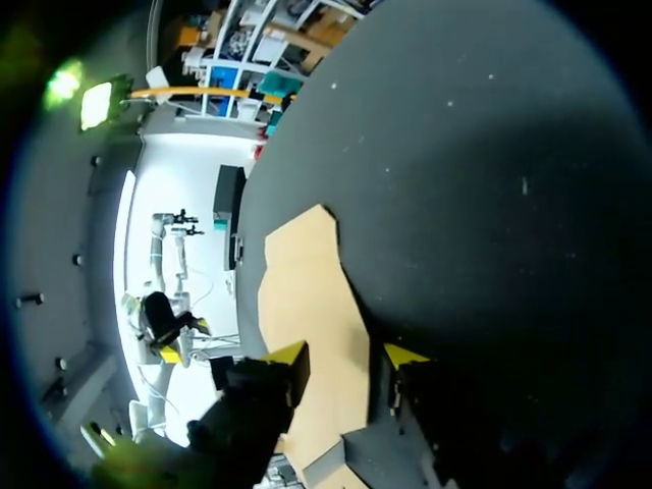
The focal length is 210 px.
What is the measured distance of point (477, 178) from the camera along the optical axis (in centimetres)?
6.1

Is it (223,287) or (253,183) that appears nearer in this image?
(253,183)

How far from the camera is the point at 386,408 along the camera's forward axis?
0.09 m

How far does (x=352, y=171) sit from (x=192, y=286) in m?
3.20

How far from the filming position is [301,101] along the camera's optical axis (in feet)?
0.77

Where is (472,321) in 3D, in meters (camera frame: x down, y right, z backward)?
(0.021, 0.046, -0.063)

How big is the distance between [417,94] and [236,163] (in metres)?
3.63

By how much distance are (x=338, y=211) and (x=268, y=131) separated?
2.79 m

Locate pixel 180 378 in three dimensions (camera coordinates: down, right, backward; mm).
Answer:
(1800, -2470, -2224)

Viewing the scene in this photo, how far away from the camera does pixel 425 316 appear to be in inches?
3.18

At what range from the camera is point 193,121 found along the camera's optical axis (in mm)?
2210

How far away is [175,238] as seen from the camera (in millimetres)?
1714

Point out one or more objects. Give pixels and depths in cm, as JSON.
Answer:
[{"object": "flat box", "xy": [307, 295], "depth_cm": 17.4}]

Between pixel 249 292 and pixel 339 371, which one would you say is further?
pixel 249 292

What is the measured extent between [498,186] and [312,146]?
175mm

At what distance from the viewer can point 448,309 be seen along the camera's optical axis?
72 millimetres

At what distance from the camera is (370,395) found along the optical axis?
0.10 metres

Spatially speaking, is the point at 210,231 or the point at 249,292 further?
the point at 210,231
